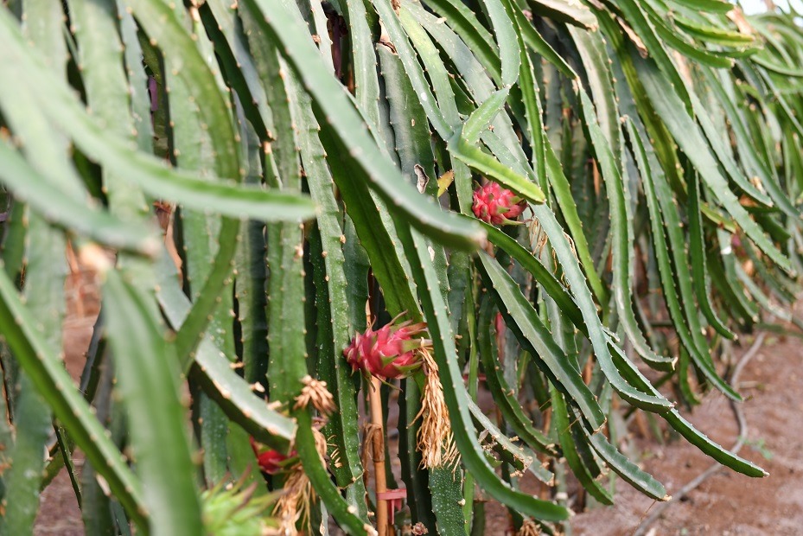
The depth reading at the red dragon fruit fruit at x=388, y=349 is 142.5 centimeters.
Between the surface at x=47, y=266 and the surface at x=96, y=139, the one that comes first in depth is the surface at x=96, y=139.
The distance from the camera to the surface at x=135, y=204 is 119.9 centimeters.
